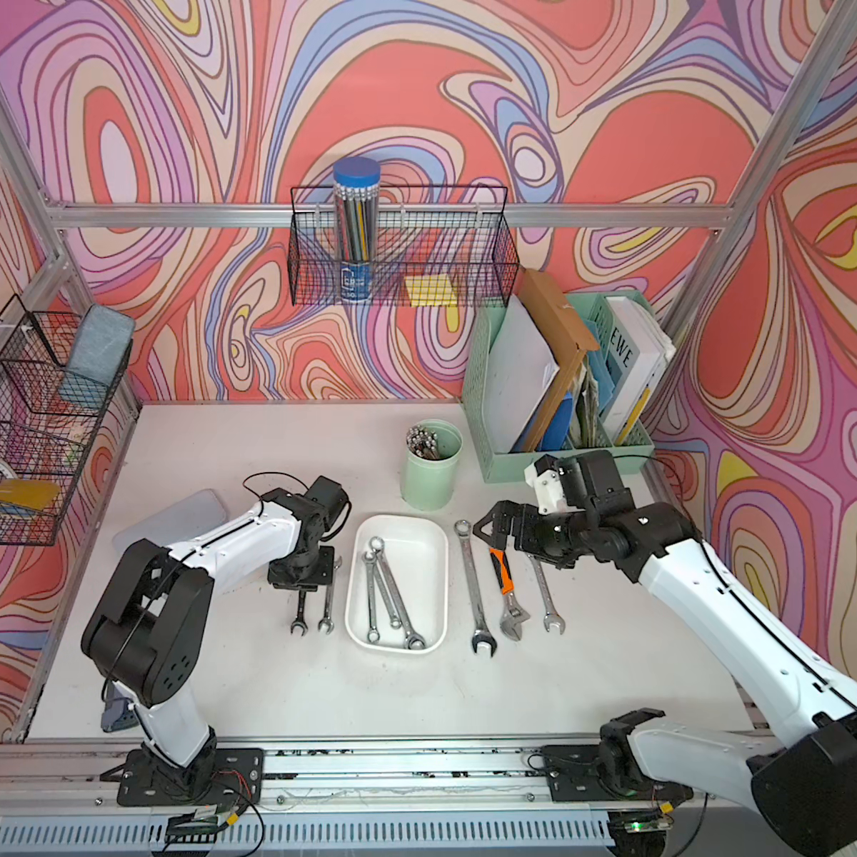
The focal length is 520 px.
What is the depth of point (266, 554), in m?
0.608
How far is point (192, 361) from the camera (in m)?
1.175
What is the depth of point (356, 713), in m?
0.807
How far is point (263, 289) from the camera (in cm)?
104.6
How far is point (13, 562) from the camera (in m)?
0.853
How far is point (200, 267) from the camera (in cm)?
100.8
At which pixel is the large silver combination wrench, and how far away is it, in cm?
(482, 637), 87.5 cm
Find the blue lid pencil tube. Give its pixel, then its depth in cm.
(356, 245), 79.4 cm
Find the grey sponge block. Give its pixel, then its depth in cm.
(103, 340), 82.3 cm
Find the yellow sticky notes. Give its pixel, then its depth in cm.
(440, 290), 93.1 cm
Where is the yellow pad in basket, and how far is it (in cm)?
(33, 493), 68.5 cm
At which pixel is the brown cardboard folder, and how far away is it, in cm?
(567, 339), 85.9 cm
